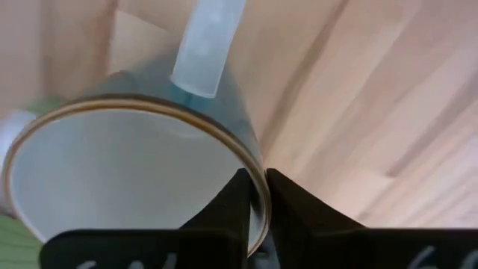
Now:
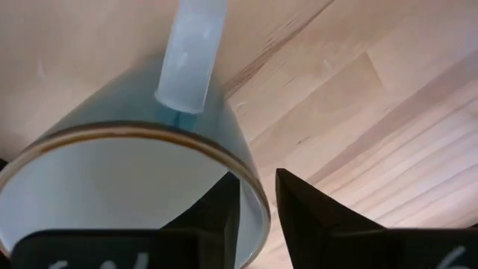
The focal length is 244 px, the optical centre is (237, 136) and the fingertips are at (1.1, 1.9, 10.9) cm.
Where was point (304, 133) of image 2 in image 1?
[398, 89]
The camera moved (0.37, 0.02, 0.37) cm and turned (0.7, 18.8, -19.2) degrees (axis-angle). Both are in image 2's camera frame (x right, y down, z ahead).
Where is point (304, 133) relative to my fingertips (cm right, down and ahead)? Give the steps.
Match in image 1: (398, 89)
Lens distortion: small
Without the rotation = (398, 89) rotated by (-0.7, -18.8, 19.2) degrees = (306, 134)
Disparity in x = 306 - 304 = 2 px, too small to triangulate
Estimated depth ~ 21.9 cm
Right of the camera = (x - centre x) * depth / focal length = (304 - 237) * 21.9 / 244 = 6.0 cm
Down from the camera = (y - centre y) * depth / focal length = (133 - 136) * 21.9 / 244 = -0.3 cm
Offset = (right, down, depth) - fingertips = (6.0, -0.3, 21.9) - (1.1, 1.9, 10.9) = (4.9, -2.2, 11.0) cm
Between the fingers? no
